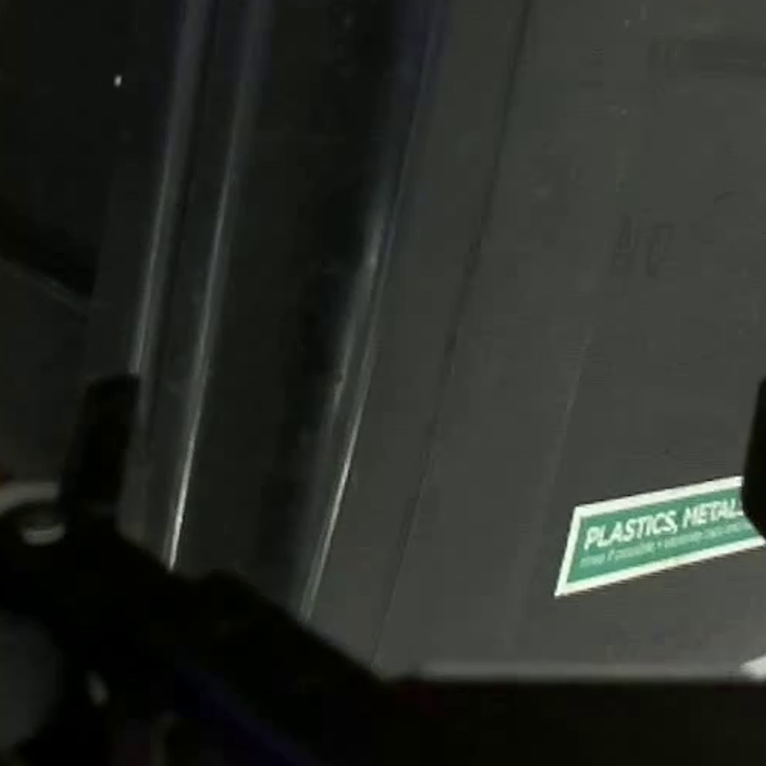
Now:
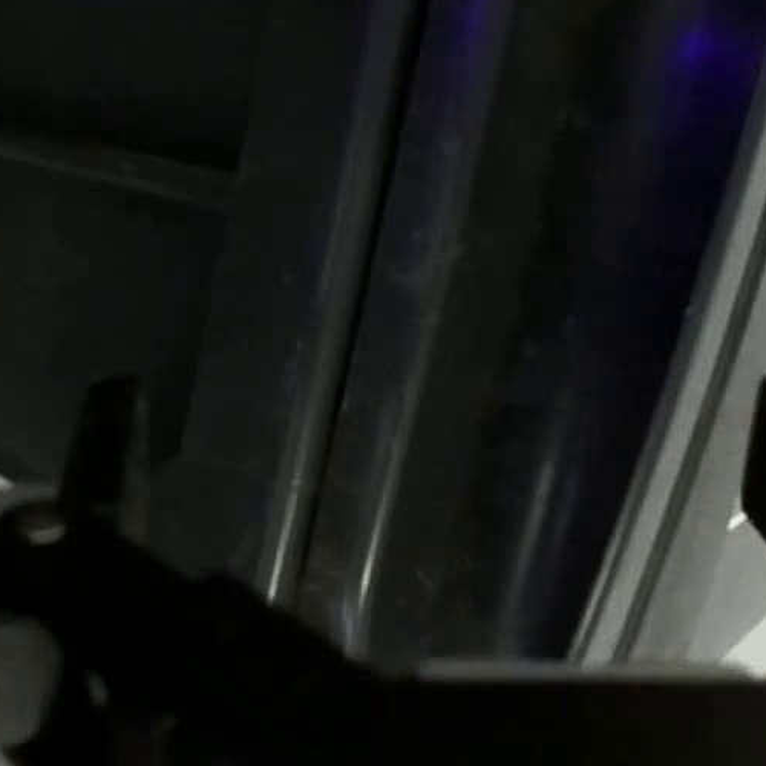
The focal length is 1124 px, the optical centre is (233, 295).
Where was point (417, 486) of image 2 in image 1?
[196, 535]
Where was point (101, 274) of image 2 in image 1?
[62, 355]
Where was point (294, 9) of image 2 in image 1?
[117, 192]
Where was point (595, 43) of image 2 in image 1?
[313, 220]
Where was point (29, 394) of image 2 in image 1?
[29, 437]
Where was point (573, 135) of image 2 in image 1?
[303, 286]
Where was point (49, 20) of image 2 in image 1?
[47, 158]
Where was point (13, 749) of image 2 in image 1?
on the gripper
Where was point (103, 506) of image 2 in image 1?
on the gripper
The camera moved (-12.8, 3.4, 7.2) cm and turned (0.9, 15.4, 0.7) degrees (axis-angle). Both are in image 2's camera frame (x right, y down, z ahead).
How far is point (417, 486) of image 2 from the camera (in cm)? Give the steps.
Same point in image 1: (196, 535)
Lens distortion: small
With the camera's turn undone = (196, 535) rotated by (-0.9, -15.4, -0.7) degrees = (-114, 568)
Shift in x = -114 - 417 = -531 px
Pixels from centre = -114 - 233 = -347 px
Depth = (focal length * move right - pixels from centre * move ahead) / shift = (1124 * (-12.8) - (-347) * 7.2) / (-531) = (-14387.2 - (-2498.4)) / (-531) = -11888.8 / (-531) = 22.4 cm
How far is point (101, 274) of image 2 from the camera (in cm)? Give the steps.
Same point in image 1: (62, 355)
Lens distortion: small
With the camera's turn undone = (62, 355) rotated by (-0.9, -15.4, -0.7) degrees = (-268, 383)
Shift in x = -268 - 101 = -369 px
Pixels from centre = -268 - 233 = -501 px
Depth = (focal length * move right - pixels from centre * move ahead) / shift = (1124 * (-12.8) - (-501) * 7.2) / (-369) = (-14387.2 - (-3607.2)) / (-369) = -10780 / (-369) = 29.2 cm
